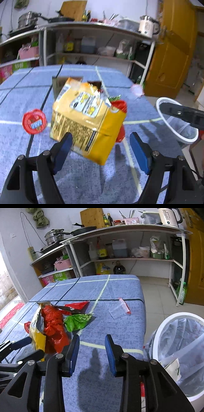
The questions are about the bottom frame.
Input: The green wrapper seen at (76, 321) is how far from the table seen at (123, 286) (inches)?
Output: Around 8.6 inches.
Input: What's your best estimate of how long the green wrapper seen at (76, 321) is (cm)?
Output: I'd say 6.3 centimetres.
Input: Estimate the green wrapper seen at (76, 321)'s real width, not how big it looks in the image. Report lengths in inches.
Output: About 1.6 inches, judging by the image.
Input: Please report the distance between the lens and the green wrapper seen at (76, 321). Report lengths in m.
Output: Estimated at 0.228 metres.
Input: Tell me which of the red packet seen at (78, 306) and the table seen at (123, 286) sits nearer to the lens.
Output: The red packet is closer.
